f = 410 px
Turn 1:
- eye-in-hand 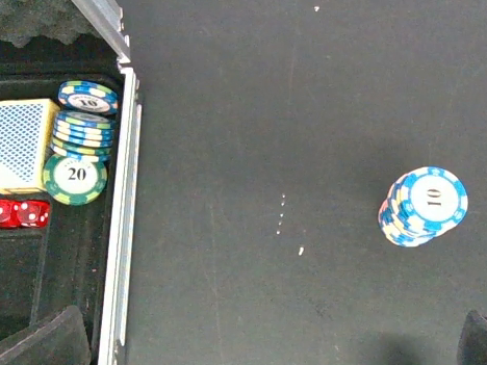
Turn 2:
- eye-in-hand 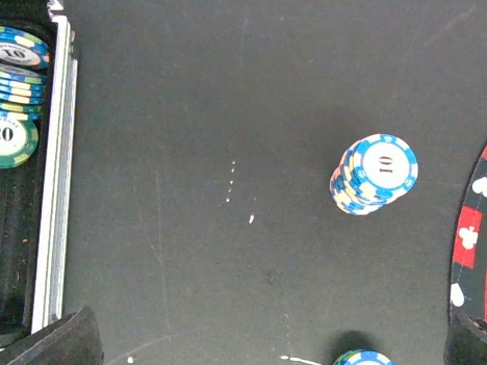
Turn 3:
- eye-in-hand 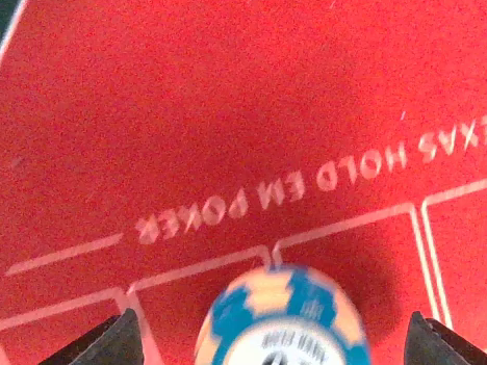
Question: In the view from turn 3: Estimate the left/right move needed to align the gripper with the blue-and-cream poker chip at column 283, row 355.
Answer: right by 2 millimeters

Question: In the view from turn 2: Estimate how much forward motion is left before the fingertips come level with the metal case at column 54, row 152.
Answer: 151 millimeters

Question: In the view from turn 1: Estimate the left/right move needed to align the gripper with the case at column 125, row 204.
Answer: left by 100 millimeters

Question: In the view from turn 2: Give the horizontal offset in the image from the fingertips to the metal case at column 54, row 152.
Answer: left by 130 millimeters

